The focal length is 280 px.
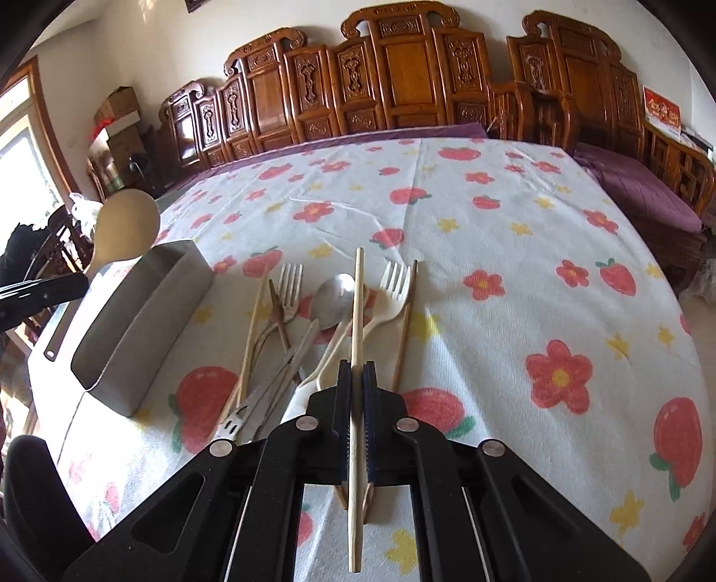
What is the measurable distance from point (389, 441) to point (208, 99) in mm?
1847

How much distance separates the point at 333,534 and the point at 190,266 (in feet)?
0.906

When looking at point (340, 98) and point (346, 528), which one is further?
point (340, 98)

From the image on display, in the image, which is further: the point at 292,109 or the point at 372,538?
the point at 292,109

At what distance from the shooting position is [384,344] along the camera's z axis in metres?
0.193

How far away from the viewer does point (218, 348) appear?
22.2 centimetres

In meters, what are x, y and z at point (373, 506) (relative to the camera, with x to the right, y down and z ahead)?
(0.009, 0.111, 0.120)

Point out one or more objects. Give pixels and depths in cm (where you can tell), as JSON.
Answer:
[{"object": "light chopstick", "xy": [356, 340]}, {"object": "tray", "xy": [147, 323], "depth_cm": 20.7}]

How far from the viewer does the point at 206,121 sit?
121.6 centimetres

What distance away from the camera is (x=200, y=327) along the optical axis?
0.248m

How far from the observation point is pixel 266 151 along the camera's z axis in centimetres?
124.8

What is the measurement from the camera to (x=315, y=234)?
1.022 feet

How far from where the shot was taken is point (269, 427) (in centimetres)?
16.4

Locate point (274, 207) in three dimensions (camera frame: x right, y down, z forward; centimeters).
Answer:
(-12.6, -14.6, 39.5)

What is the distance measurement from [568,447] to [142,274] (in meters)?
0.473

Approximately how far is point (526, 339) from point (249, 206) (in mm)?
444

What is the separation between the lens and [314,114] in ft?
3.514

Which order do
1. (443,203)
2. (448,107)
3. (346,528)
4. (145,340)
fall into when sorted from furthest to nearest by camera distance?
(448,107), (443,203), (145,340), (346,528)
